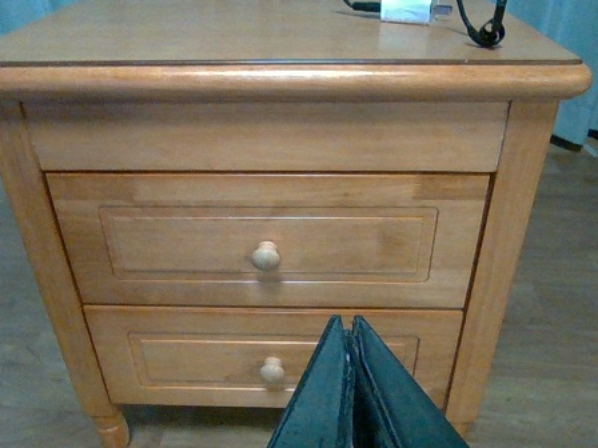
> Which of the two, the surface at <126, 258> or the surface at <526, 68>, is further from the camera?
The farther one is the surface at <126, 258>.
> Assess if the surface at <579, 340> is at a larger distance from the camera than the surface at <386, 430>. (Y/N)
Y
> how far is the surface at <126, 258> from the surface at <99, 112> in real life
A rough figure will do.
Estimated: 14 centimetres.
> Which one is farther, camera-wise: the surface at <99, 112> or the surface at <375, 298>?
the surface at <375, 298>
